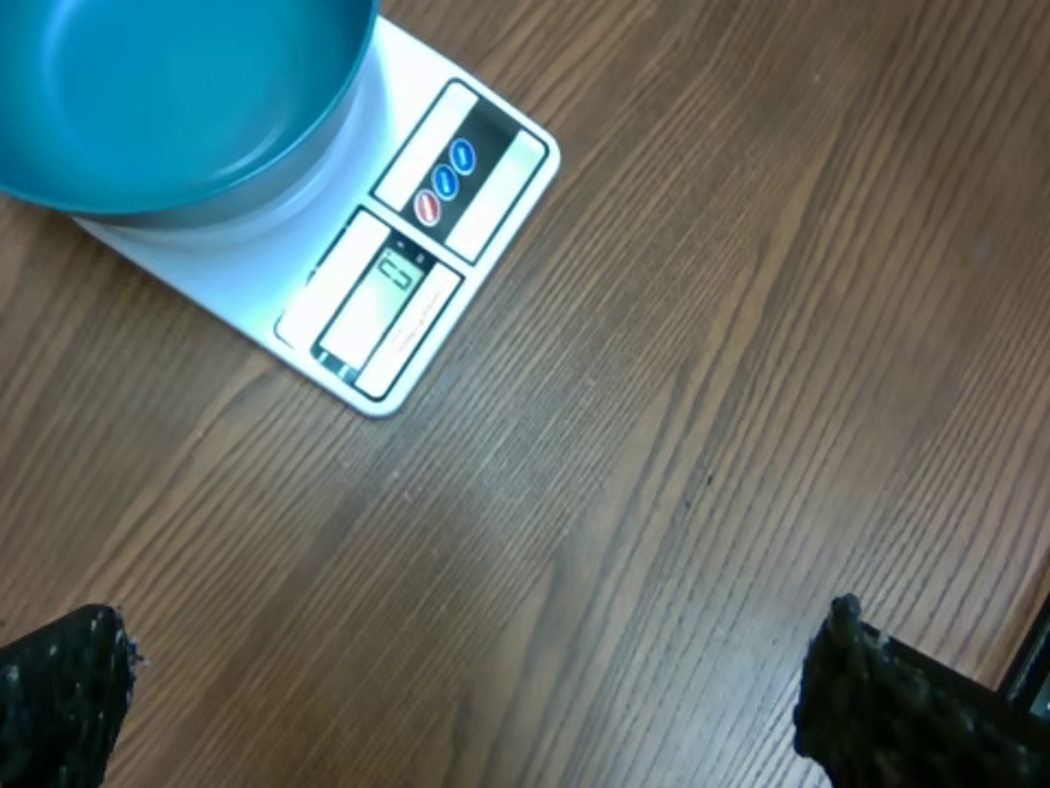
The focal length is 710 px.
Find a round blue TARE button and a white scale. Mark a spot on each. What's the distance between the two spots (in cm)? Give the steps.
Round blue TARE button: at (442, 178), depth ≈ 31.2 cm
White scale: at (346, 270), depth ≈ 30.2 cm
Offset in the image plane ≈ 5.8 cm
Depth offset = 31.2 - 30.2 = 1.0 cm
Total distance = sqrt(offset in the image plane^2 + depth offset^2) = sqrt(5.8^2 + 1.0^2) = 5.9 cm
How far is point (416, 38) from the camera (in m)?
0.339
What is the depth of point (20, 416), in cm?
30.3
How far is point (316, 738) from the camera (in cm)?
29.9
